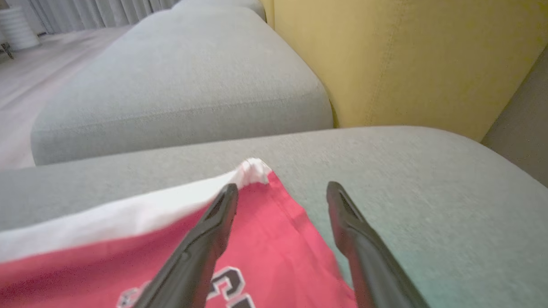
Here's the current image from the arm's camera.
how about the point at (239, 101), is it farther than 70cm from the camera no
